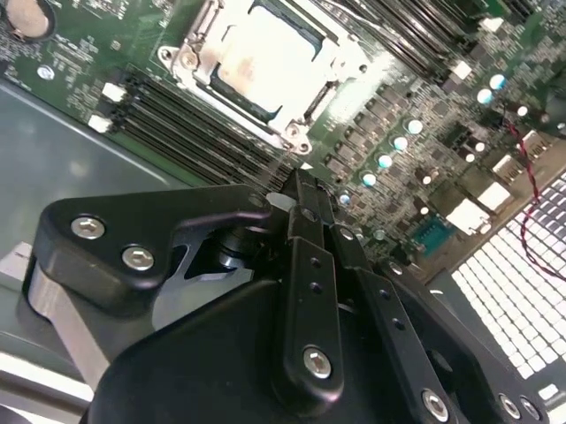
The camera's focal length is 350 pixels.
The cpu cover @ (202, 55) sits 7.3 in from the camera.
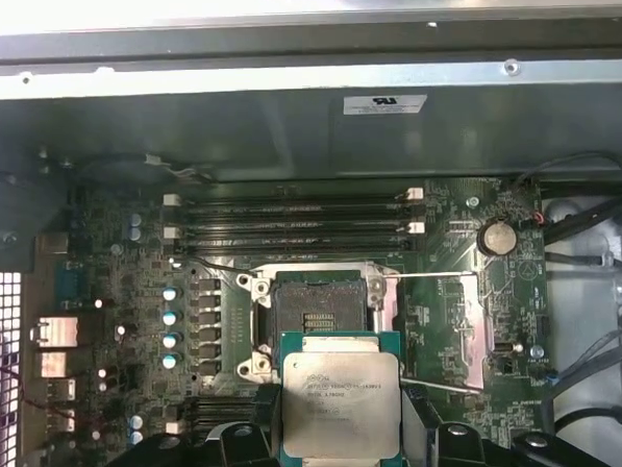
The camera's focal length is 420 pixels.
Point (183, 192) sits 10.5 in from the camera.
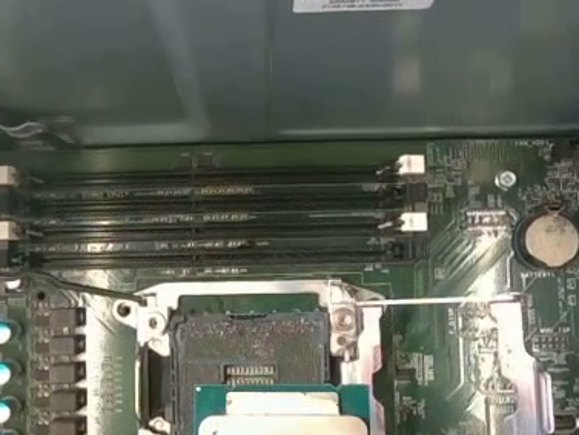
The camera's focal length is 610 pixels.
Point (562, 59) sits 6.8 in from the camera.
